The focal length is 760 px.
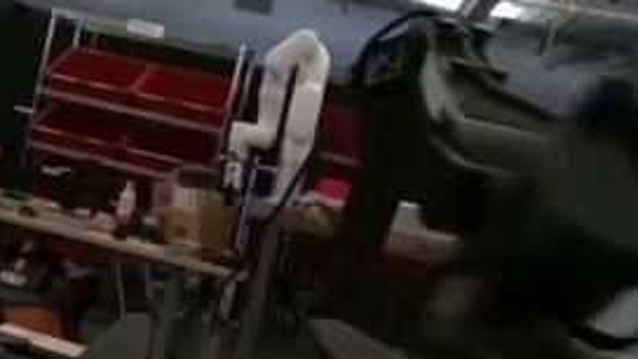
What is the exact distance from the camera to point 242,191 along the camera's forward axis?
9.515 ft

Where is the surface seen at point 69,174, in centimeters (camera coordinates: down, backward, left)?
(-2.5, -337.2, 115.4)

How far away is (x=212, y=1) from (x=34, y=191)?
2.042 meters

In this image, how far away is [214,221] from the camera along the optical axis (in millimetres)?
3045

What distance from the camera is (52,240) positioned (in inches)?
115.49

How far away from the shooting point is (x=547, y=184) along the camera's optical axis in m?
0.283

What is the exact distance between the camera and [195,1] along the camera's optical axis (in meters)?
4.879

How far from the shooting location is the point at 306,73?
2744 mm

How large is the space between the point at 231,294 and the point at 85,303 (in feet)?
2.042

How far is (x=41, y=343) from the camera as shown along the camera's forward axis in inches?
33.31

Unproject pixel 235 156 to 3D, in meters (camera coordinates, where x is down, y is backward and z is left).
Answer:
(-0.087, -2.860, 0.323)

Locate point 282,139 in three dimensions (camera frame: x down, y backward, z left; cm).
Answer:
(-14.1, -276.1, 14.3)

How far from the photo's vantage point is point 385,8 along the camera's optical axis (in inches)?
199.15

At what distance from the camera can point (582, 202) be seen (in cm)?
28.1
